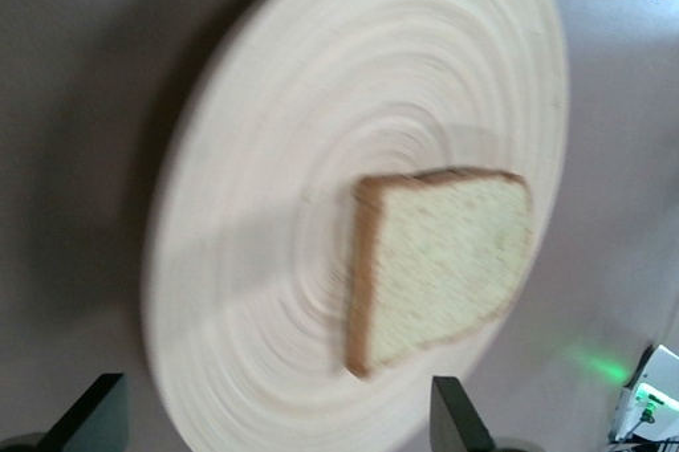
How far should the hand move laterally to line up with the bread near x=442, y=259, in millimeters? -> Right 90 mm.
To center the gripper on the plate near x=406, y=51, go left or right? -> Right.
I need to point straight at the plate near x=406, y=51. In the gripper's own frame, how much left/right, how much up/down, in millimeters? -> Right 59 mm / up 137 mm.
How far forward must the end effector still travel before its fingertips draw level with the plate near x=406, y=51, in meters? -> 0.114 m.
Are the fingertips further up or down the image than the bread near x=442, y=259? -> Down.
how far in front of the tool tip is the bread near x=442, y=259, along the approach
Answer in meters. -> 0.153 m.
